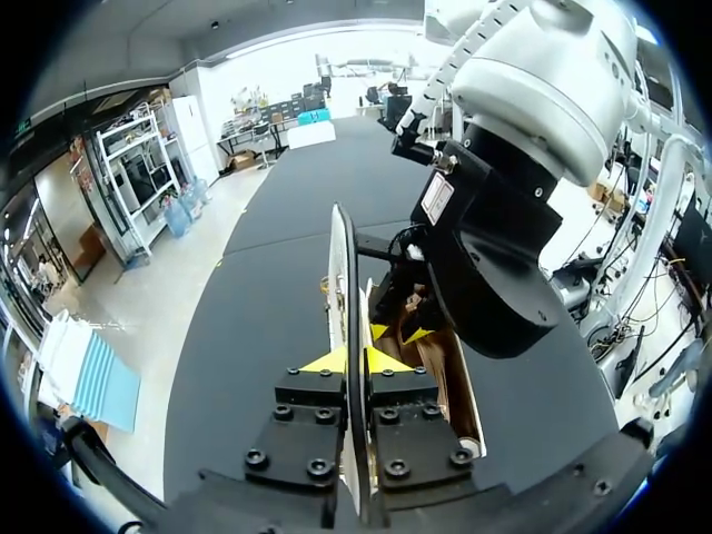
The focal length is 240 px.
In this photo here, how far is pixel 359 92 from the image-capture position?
4363 mm

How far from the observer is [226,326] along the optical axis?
37.0cm

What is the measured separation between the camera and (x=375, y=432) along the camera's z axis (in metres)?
0.064

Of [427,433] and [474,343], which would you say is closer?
[427,433]

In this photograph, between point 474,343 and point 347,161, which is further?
point 347,161

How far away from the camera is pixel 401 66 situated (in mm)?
1048

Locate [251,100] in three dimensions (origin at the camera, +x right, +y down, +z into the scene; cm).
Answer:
(-244.1, -385.6, 414.6)

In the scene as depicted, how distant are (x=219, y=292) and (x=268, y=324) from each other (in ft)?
0.547

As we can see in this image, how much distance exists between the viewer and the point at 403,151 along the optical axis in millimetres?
111

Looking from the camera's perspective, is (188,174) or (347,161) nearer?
(347,161)

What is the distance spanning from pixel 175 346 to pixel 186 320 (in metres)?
0.238

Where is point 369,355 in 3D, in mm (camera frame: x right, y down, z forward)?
(7, 43, 105)

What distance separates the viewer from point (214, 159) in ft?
13.157

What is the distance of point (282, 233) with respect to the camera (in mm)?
573

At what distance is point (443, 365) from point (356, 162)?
2.901 ft

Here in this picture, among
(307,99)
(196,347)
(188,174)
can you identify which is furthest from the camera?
(307,99)

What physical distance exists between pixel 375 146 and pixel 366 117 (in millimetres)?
1466

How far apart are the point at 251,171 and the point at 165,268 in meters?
2.781

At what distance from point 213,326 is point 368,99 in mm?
5544

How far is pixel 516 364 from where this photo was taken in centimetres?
25.2

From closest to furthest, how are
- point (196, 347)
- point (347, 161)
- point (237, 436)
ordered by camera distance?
1. point (237, 436)
2. point (196, 347)
3. point (347, 161)

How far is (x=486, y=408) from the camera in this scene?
0.719 ft

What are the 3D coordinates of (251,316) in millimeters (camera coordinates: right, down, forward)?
(-184, 92, 382)
